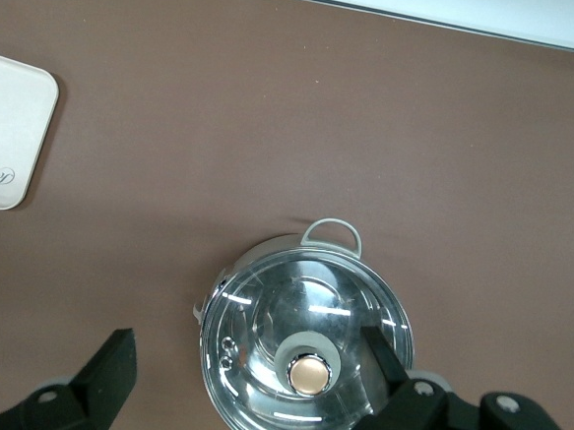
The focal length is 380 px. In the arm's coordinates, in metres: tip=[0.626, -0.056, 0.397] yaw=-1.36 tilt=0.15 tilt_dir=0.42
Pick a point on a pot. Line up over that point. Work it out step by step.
Pot: pixel (283, 316)
Spot straight below the gripper: (269, 255)
Error right in the picture ≈ 0.014 m
Error up in the picture ≈ -0.099 m
Picture right, in the arm's axes = (cos(yaw), sin(yaw)) = (cos(-1.36), sin(-1.36)) = (0.209, -0.978)
Picture up, in the arm's axes = (-sin(yaw), cos(yaw)) = (0.978, 0.209)
Move = error right × picture right + error up × picture up = 0.014 × (0.209, -0.978) + (-0.099) × (0.978, 0.209) = (-0.094, -0.034) m
Target = tip + move = (0.626, -0.056) + (-0.094, -0.034) = (0.532, -0.090) m
Distance to move = √((-0.094)² + (-0.034)²) = 0.100 m
Lined up before the move (within 0.02 m)? 0.100 ≥ 0.02, so no
